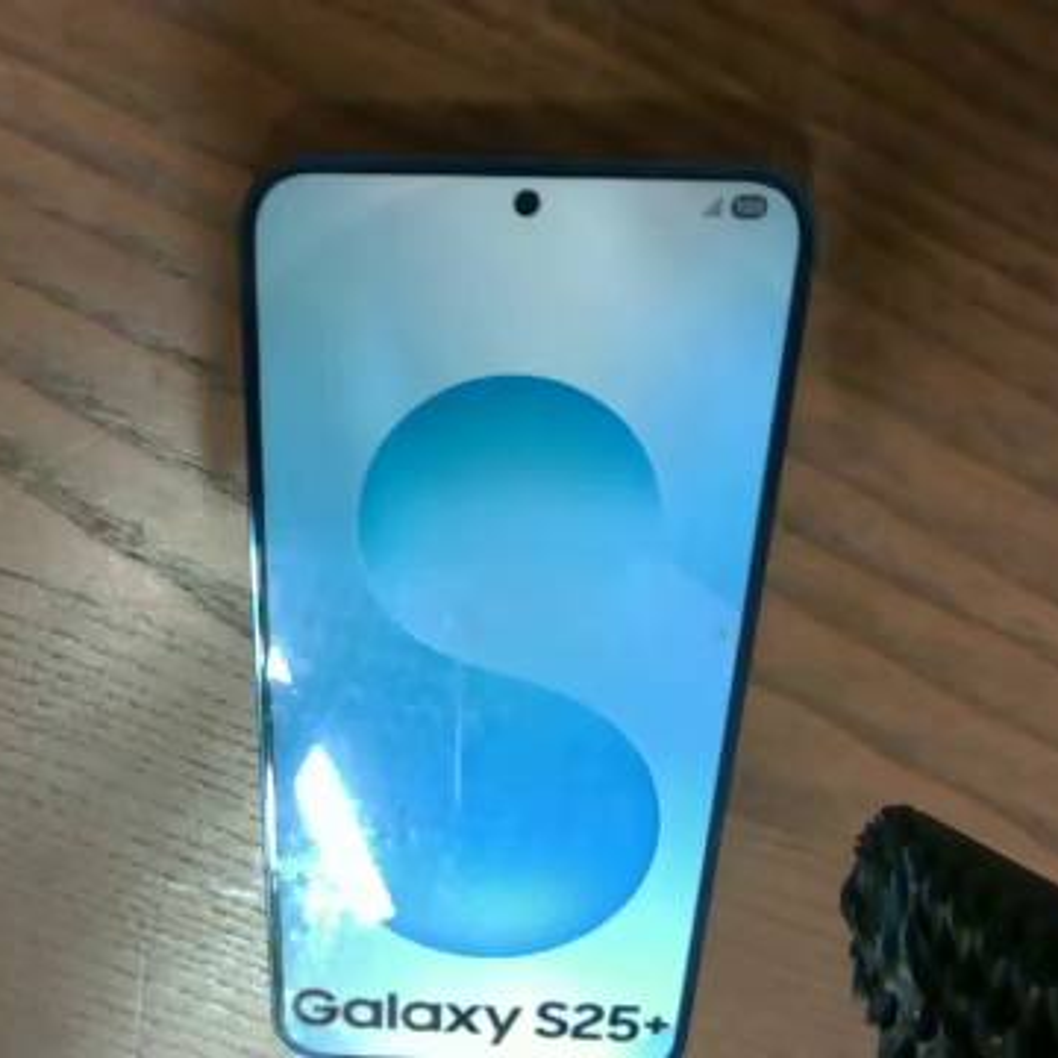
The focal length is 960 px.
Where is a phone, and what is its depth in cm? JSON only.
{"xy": [524, 318], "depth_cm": 12.5}
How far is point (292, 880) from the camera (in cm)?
16.0
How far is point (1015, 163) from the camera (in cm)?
12.7
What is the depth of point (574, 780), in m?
0.15
